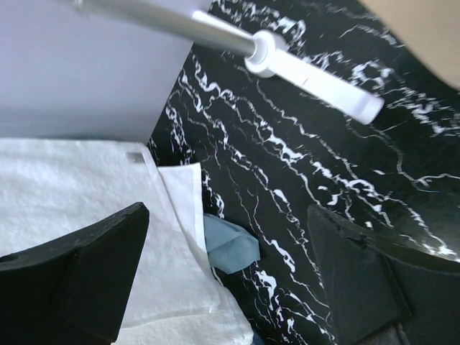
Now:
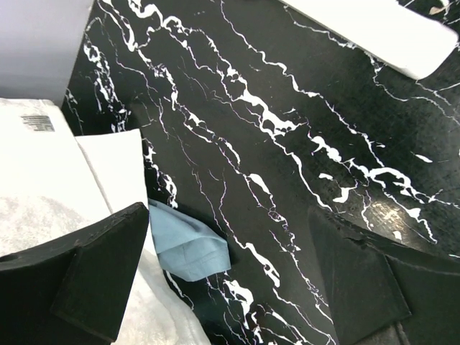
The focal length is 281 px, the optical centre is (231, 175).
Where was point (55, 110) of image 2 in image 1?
[146, 149]
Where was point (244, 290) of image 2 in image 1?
[270, 278]
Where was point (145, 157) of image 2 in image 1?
[203, 182]
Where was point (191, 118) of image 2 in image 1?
[236, 154]
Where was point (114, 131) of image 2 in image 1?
[182, 164]
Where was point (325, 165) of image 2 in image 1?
[321, 180]
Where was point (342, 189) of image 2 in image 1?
[333, 195]
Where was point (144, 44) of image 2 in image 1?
[207, 107]
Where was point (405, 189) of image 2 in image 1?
[370, 192]
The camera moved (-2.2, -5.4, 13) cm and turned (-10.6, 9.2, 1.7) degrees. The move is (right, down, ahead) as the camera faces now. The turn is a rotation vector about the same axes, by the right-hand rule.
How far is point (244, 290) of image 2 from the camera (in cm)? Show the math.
Same point in image 1: (270, 278)
Lens distortion: small
Without the rotation = (270, 278) rotated by (10.6, -9.2, -1.7) degrees = (226, 221)
Disparity in y = 221 - 290 = -69 px
Pixels from centre = 221 - 175 = 46 px
Depth = (focal length * move down - pixels from centre * move ahead) / disparity = (281 * (-5.4) - 46 * 13) / (-69) = (-1517.4 - 598) / (-69) = -2115.4 / (-69) = 30.7 cm
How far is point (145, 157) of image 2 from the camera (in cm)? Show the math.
Same point in image 1: (203, 182)
Lens distortion: small
Without the rotation = (203, 182) rotated by (10.6, -9.2, -1.7) degrees = (155, 131)
Disparity in y = 131 - 157 = -26 px
Pixels from centre = 131 - 175 = -44 px
Depth = (focal length * move down - pixels from centre * move ahead) / disparity = (281 * (-5.4) - (-44) * 13) / (-26) = (-1517.4 - (-572)) / (-26) = -945.4 / (-26) = 36.4 cm
